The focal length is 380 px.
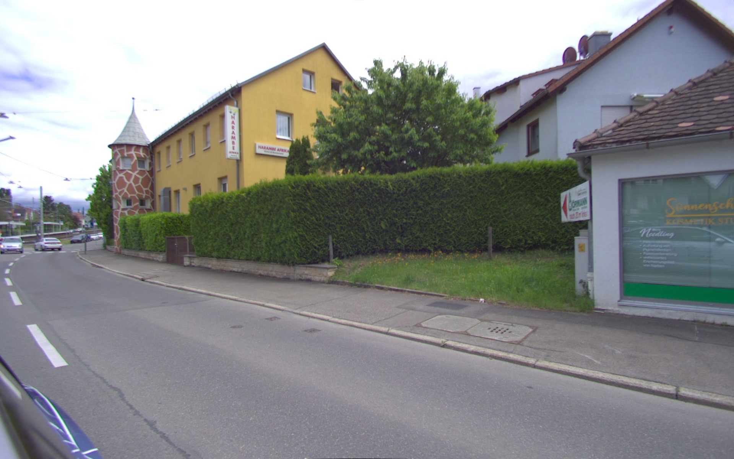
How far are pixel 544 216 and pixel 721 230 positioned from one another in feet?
16.8

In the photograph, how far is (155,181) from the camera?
1187 inches

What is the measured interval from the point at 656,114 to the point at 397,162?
6929mm

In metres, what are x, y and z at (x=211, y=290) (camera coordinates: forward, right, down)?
(10.39, -4.07, 1.64)

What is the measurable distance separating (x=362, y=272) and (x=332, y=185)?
2530 millimetres

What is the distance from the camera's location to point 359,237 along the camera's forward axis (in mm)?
10827

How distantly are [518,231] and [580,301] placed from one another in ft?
13.6

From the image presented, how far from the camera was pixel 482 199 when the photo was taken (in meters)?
10.5

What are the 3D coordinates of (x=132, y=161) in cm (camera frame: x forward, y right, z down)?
(2919, -1753, -498)

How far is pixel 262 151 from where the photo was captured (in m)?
19.4

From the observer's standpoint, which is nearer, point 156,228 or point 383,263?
point 383,263

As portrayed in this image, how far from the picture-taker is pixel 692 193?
557 cm

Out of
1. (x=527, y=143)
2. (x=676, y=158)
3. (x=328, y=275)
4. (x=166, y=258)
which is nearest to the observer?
(x=676, y=158)

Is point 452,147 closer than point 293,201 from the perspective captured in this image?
No

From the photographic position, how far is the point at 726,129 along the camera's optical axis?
197 inches

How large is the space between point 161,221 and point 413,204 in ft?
50.3

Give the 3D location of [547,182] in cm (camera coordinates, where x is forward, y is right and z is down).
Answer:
(1038, 507, -122)

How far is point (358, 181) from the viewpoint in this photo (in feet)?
35.3

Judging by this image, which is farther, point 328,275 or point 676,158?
point 328,275

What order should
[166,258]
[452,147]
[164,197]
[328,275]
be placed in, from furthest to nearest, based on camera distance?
[164,197], [166,258], [452,147], [328,275]

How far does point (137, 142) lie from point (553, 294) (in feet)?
104

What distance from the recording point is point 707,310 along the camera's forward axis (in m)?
5.27

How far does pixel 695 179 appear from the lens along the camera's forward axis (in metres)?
5.48
